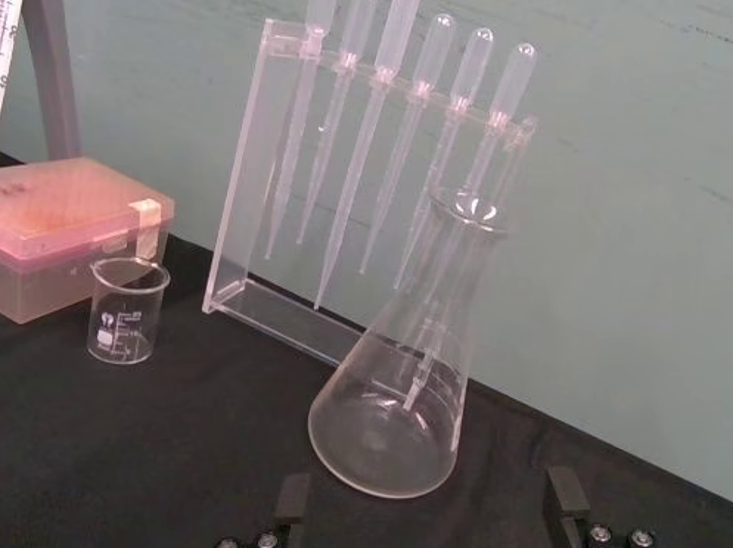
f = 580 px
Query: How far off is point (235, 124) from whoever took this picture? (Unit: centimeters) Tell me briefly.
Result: The distance from the camera to point (235, 124) is 72.3 cm.
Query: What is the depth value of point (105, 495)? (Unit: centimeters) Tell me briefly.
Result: The depth of point (105, 495) is 25.5 cm.
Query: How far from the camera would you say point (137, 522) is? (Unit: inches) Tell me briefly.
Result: The depth of point (137, 522) is 9.7 in.
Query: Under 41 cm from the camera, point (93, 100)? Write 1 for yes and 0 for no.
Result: 0
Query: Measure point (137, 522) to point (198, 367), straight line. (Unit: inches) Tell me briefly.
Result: Straight-line distance, point (137, 522) to point (198, 367): 4.3 in.
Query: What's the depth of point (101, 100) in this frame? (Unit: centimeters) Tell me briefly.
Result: Seen from the camera, point (101, 100) lies at a depth of 78.7 cm.
